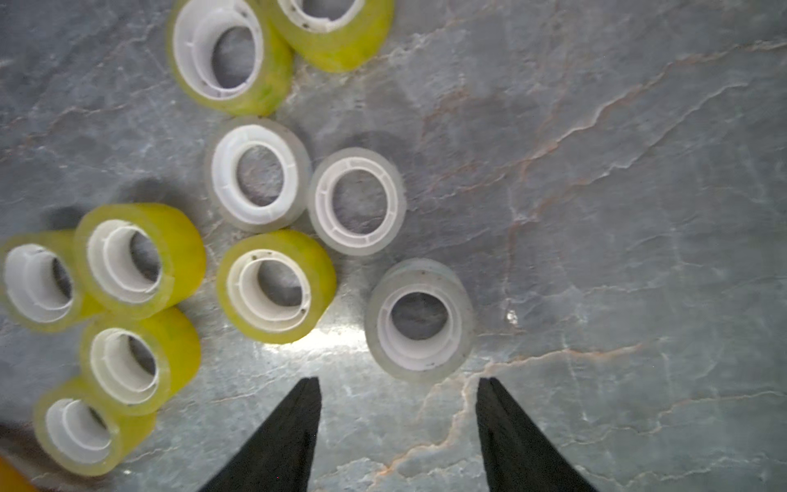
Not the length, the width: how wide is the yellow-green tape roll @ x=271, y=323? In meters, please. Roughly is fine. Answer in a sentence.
The true width of the yellow-green tape roll @ x=271, y=323 is 0.05 meters.

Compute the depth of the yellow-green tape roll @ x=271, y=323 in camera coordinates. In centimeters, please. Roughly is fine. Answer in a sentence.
Seen from the camera, the yellow-green tape roll @ x=271, y=323 lies at a depth of 12 centimeters.

